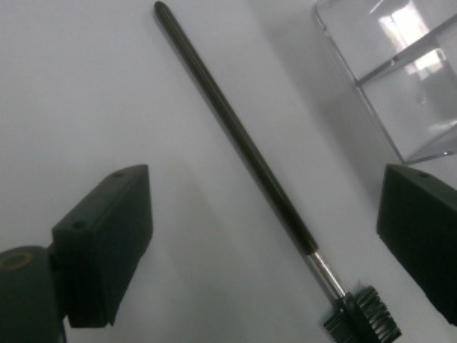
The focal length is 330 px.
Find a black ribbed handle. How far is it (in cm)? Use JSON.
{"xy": [297, 227], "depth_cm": 12.6}
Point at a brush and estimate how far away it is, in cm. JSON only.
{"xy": [362, 324], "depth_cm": 12.2}
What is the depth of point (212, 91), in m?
0.127
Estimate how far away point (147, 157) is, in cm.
12.0
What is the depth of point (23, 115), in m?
0.112
